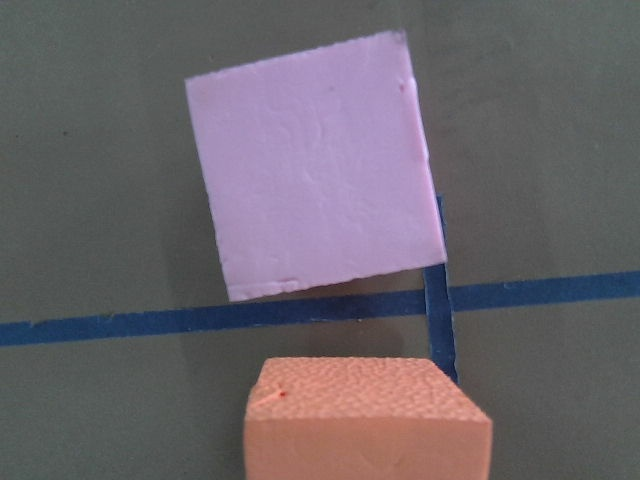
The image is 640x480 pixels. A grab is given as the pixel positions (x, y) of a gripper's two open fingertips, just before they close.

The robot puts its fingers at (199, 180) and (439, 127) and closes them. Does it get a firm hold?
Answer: Yes

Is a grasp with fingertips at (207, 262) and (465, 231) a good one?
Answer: Yes

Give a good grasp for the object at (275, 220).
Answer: [[199, 205], [448, 155]]

